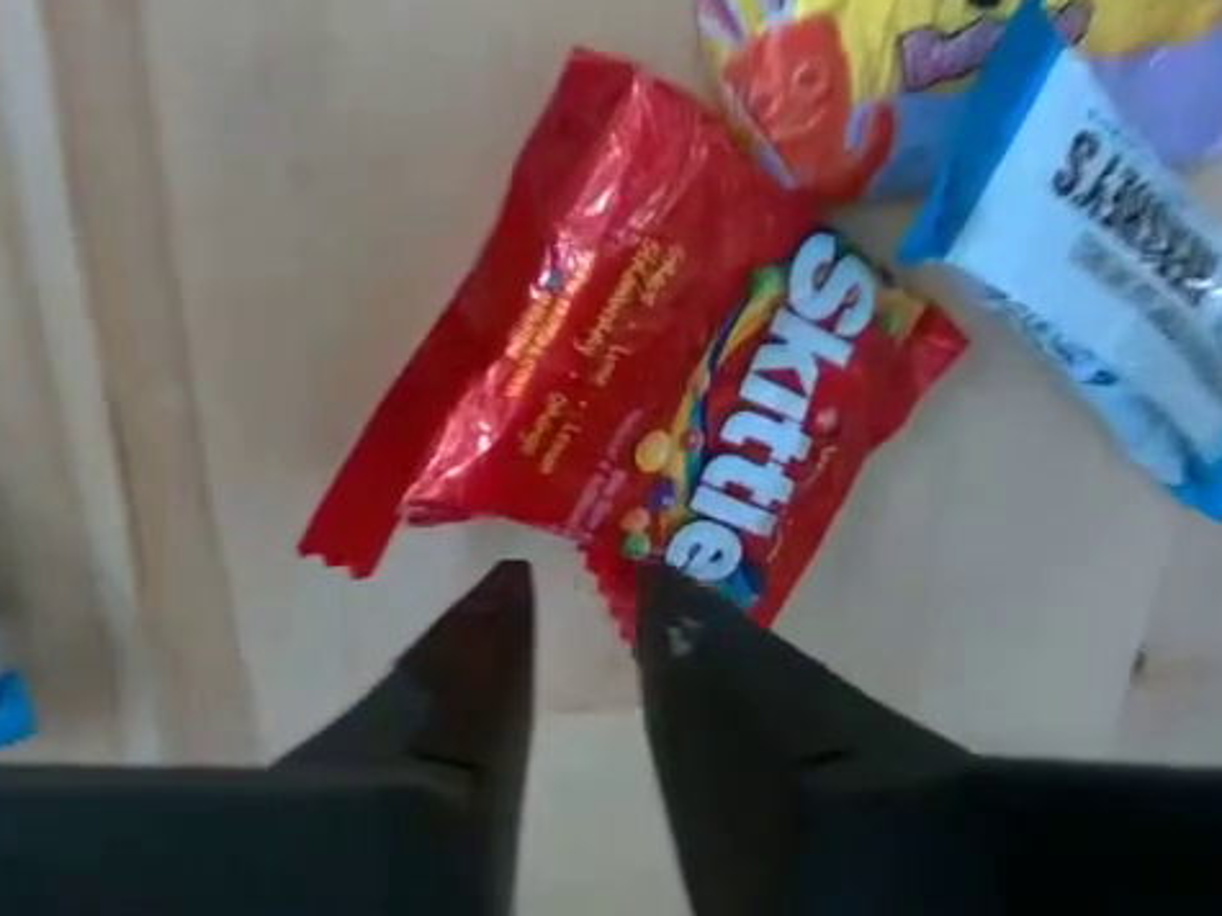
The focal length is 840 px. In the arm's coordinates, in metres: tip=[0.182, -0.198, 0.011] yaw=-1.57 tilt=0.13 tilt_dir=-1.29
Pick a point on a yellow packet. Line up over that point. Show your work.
Yellow packet: pixel (924, 55)
Going straight down, the gripper lands at: (583, 581)
Offset right in the picture ≈ 0.046 m
Offset up in the picture ≈ 0.069 m
Picture right, in the arm's axes = (cos(yaw), sin(yaw)) = (cos(-1.57), sin(-1.57)) = (0.001, -1.000)
Picture up, in the arm's axes = (-sin(yaw), cos(yaw)) = (1.000, 0.001)
Move = offset right · picture right + offset up · picture up = 0.046 · (0.001, -1.000) + 0.069 · (1.000, 0.001) = (0.069, -0.046) m
New position = tip + move = (0.182, -0.198) + (0.069, -0.046) = (0.251, -0.244) m
Distance to move = √(0.069² + (-0.046)²) = 0.083 m
Lined up to begin with (within 0.02 m)? 0.083 ≥ 0.02, so no
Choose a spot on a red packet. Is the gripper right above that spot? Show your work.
Red packet: pixel (641, 405)
Going straight down, the gripper lands at: (583, 581)
Offset right in the picture ≈ 0.008 m
Offset up in the picture ≈ 0.025 m
Picture right, in the arm's axes = (cos(yaw), sin(yaw)) = (cos(-1.57), sin(-1.57)) = (0.001, -1.000)
Picture up, in the arm's axes = (-sin(yaw), cos(yaw)) = (1.000, 0.001)
Move = offset right · picture right + offset up · picture up = 0.008 · (0.001, -1.000) + 0.025 · (1.000, 0.001) = (0.025, -0.008) m
New position = tip + move = (0.182, -0.198) + (0.025, -0.008) = (0.207, -0.206) m
Distance to move = √(0.025² + (-0.008)²) = 0.026 m
Lined up (within 0.02 m)? 0.026 ≥ 0.02, so no
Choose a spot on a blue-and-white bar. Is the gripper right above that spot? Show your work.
Blue-and-white bar: pixel (1130, 235)
Going straight down, the gripper lands at: (583, 581)
Offset right in the picture ≈ 0.074 m
Offset up in the picture ≈ 0.047 m
Picture right, in the arm's axes = (cos(yaw), sin(yaw)) = (cos(-1.57), sin(-1.57)) = (0.001, -1.000)
Picture up, in the arm's axes = (-sin(yaw), cos(yaw)) = (1.000, 0.001)
Move = offset right · picture right + offset up · picture up = 0.074 · (0.001, -1.000) + 0.047 · (1.000, 0.001) = (0.047, -0.074) m
New position = tip + move = (0.182, -0.198) + (0.047, -0.074) = (0.229, -0.272) m
Distance to move = √(0.047² + (-0.074)²) = 0.088 m
Lined up (within 0.02 m)? 0.088 ≥ 0.02, so no
